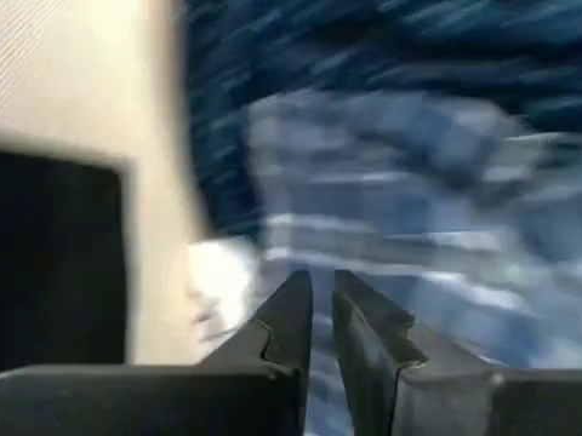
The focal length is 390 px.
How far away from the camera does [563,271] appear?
139 millimetres

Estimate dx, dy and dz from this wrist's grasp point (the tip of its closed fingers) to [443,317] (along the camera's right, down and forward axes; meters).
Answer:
(0.046, 0.016, 0.033)

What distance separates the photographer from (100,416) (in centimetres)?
3.5

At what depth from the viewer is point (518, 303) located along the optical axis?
0.141 meters

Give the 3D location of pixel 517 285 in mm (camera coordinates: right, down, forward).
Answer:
(83, 25, 144)

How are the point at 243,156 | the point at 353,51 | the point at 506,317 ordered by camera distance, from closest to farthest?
the point at 506,317 → the point at 353,51 → the point at 243,156

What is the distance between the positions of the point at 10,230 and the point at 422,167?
0.713 feet

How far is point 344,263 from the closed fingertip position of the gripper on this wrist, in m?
0.073

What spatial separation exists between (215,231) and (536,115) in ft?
0.596

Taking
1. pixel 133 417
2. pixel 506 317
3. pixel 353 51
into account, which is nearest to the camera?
pixel 133 417

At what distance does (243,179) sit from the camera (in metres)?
0.227

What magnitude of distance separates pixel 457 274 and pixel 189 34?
7.38 inches

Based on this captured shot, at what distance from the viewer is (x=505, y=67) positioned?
0.148 metres

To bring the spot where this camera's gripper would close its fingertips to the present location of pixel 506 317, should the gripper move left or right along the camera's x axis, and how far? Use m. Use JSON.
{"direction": "right", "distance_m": 0.068}

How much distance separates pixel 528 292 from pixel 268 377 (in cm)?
14.0

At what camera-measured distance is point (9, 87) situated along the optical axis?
0.207 meters

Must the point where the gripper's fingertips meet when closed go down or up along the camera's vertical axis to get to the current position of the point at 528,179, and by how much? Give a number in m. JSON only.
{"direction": "up", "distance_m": 0.035}

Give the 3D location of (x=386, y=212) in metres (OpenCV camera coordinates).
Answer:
(0.042, -0.002, 0.173)

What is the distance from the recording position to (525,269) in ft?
0.475

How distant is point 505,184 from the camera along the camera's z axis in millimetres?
154

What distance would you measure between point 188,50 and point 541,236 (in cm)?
20.0

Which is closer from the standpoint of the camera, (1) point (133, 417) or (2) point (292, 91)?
(1) point (133, 417)

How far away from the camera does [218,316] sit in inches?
10.63

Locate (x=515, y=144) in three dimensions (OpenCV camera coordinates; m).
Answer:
(0.089, -0.029, 0.154)

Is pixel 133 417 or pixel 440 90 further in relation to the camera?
pixel 440 90

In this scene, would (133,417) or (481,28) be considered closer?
(133,417)

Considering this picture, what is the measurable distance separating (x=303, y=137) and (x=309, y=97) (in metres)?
0.019
